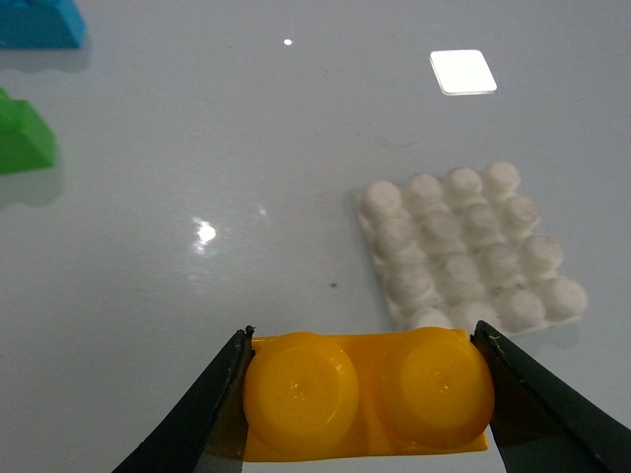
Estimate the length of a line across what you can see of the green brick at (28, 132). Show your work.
Real size ≈ 5.0 cm
Endpoints: (28, 101), (28, 170)
Apparent size = 170 - 101 = 69 px
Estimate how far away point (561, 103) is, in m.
0.377
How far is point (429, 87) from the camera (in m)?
0.376
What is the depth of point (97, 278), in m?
0.265
